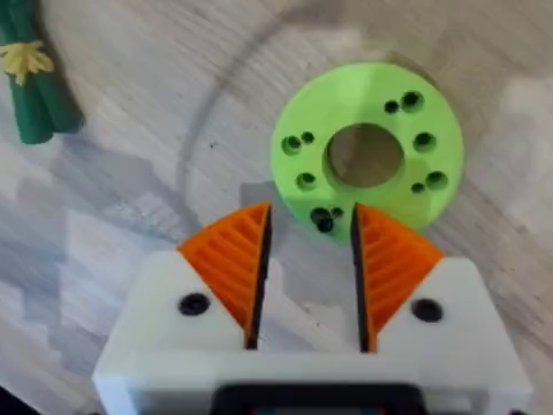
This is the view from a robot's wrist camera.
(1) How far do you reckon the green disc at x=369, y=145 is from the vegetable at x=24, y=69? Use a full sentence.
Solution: As the crow flies, the green disc at x=369, y=145 to the vegetable at x=24, y=69 is 175 mm.
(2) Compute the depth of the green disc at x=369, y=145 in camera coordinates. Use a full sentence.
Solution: The picture puts the green disc at x=369, y=145 at a depth of 208 mm.
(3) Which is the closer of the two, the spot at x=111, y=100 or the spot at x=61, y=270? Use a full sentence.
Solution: Depth-wise, of the spot at x=111, y=100 and the spot at x=61, y=270, the nearer is the spot at x=111, y=100.
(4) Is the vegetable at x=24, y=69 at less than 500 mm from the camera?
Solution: yes
